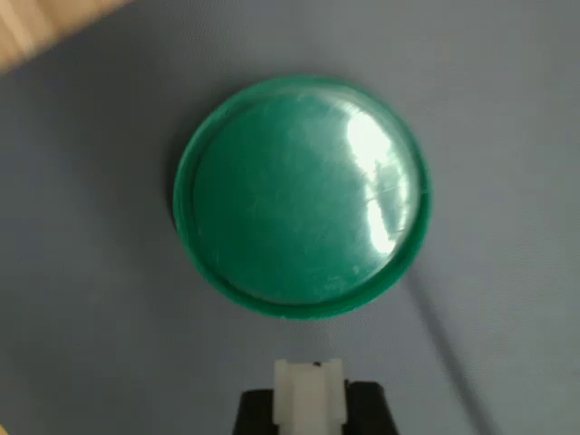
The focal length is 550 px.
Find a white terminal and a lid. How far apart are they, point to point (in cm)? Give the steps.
White terminal: pixel (310, 390), depth ≈ 10.6 cm
Lid: pixel (300, 195), depth ≈ 19.1 cm
Difference across the image ≈ 4.1 cm
Depth difference = 19.1 − 10.6 = 8.5 cm
Distance = √(difference across the image² + depth difference²) = √(4.1² + 8.5²) = 9.4 cm
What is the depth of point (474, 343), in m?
0.214
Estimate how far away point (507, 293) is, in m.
0.207
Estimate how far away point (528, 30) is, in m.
0.178
